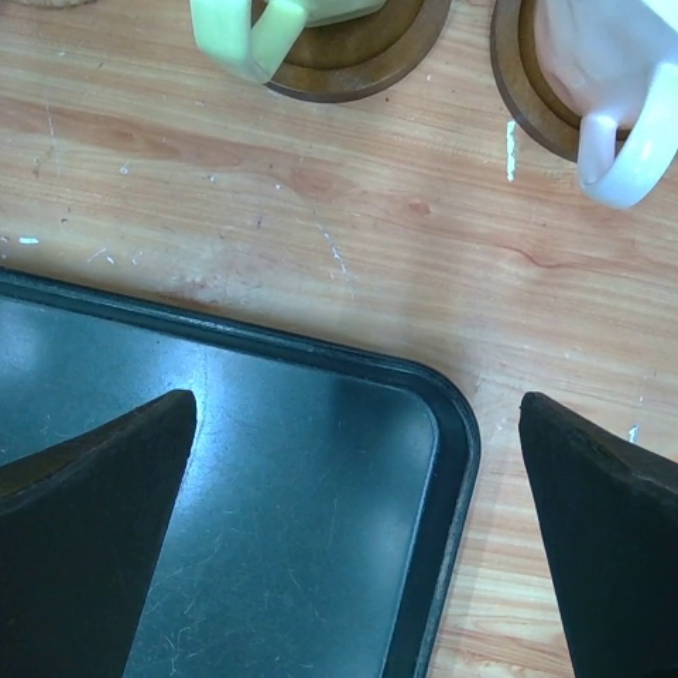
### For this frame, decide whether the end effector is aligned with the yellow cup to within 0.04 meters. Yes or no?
no

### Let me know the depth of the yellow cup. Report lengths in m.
0.147 meters

